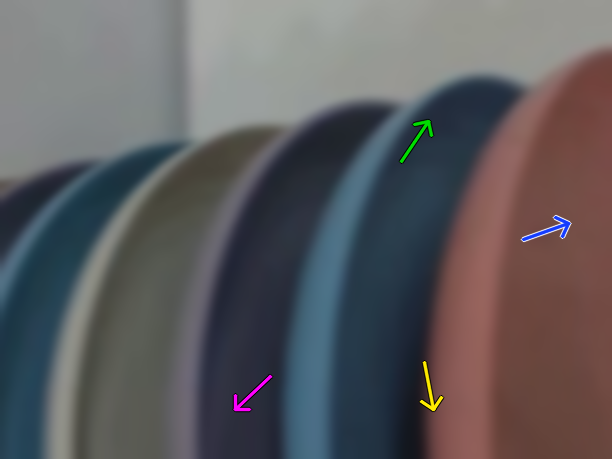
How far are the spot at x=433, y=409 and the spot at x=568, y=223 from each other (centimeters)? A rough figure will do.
The distance separating the spot at x=433, y=409 and the spot at x=568, y=223 is roughly 9 cm.
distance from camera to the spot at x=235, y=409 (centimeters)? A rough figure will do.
From the viewpoint of this photo, the spot at x=235, y=409 is 27 cm away.
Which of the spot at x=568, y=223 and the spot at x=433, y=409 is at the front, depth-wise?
Looking at the spot at x=568, y=223 and the spot at x=433, y=409, what sits nearer the lens is the spot at x=433, y=409.
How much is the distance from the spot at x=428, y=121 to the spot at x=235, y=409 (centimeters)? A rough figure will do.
Between the spot at x=428, y=121 and the spot at x=235, y=409, the distance is 9 cm.
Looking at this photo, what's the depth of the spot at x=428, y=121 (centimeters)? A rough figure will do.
The distance from the camera to the spot at x=428, y=121 is 30 cm.
